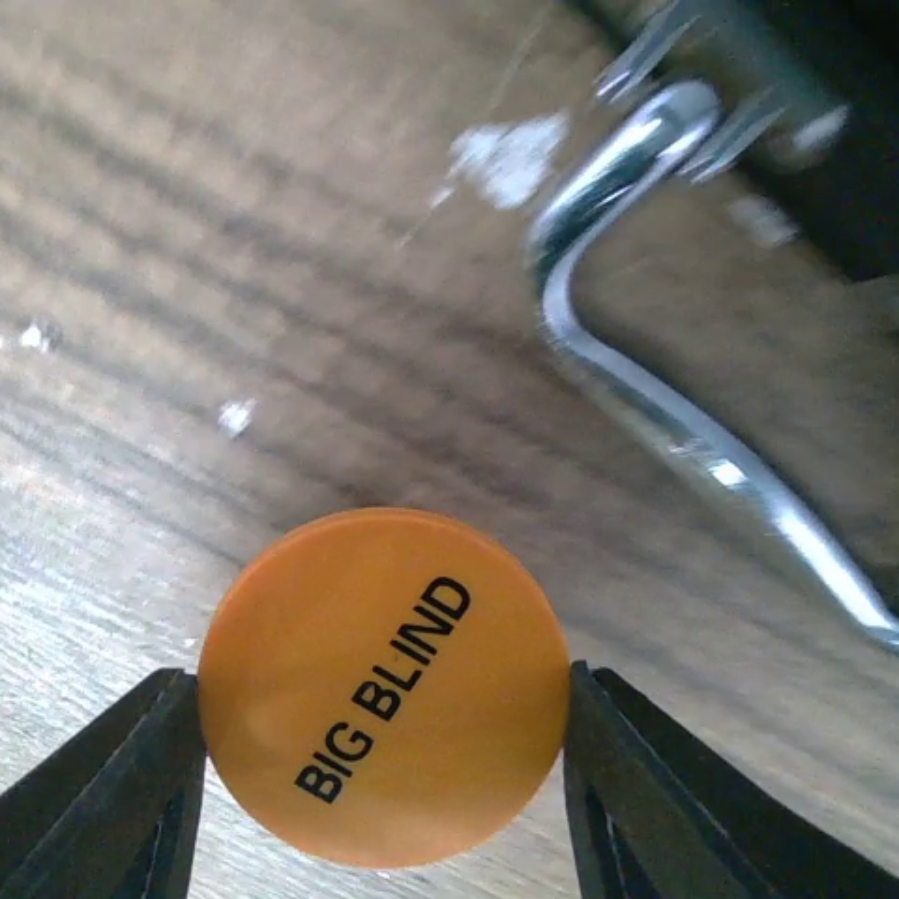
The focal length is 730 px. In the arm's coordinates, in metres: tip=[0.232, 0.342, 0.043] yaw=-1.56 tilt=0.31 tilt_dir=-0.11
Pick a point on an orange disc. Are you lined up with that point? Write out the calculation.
Orange disc: pixel (384, 669)
Where the gripper would land: (383, 713)
Offset right in the picture ≈ 0.000 m
Offset up in the picture ≈ 0.008 m
Picture right, in the arm's axes = (cos(yaw), sin(yaw)) = (cos(-1.56), sin(-1.56)) = (0.011, -1.000)
Picture up, in the arm's axes = (-sin(yaw), cos(yaw)) = (1.000, 0.011)
Move = offset right × picture right + offset up × picture up = 0.000 × (0.011, -1.000) + 0.008 × (1.000, 0.011) = (0.008, 0.000) m
Goal = tip + move = (0.232, 0.342) + (0.008, 0.000) = (0.240, 0.342) m
Distance to move = √(0.008² + 0.000²) = 0.008 m
Lined up (within 0.02 m)? 0.008 < 0.02, so yes
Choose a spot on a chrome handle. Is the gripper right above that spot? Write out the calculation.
Chrome handle: pixel (660, 139)
Where the gripper would land: (383, 713)
Offset right in the picture ≈ 0.035 m
Offset up in the picture ≈ 0.073 m
Picture right, in the arm's axes = (cos(yaw), sin(yaw)) = (cos(-1.56), sin(-1.56)) = (0.011, -1.000)
Picture up, in the arm's axes = (-sin(yaw), cos(yaw)) = (1.000, 0.011)
Move = offset right × picture right + offset up × picture up = 0.035 × (0.011, -1.000) + 0.073 × (1.000, 0.011) = (0.073, -0.034) m
Goal = tip + move = (0.232, 0.342) + (0.073, -0.034) = (0.305, 0.308) m
Distance to move = √(0.073² + (-0.034)²) = 0.081 m
Lined up (within 0.02 m)? 0.081 ≥ 0.02, so no
